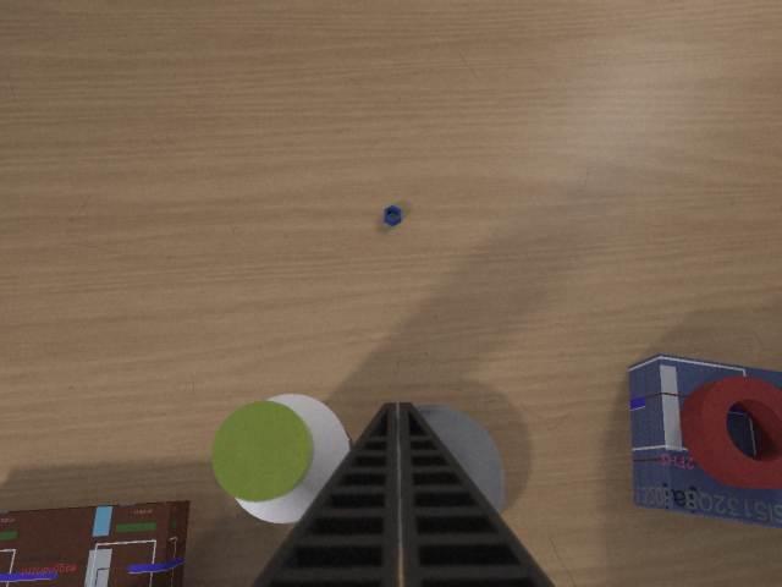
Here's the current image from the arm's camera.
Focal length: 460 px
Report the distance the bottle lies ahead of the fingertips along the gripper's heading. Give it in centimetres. Roughly 2.3 centimeters.
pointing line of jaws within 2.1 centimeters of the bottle No.
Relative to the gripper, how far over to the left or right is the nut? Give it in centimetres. Left by 0.2 centimeters.
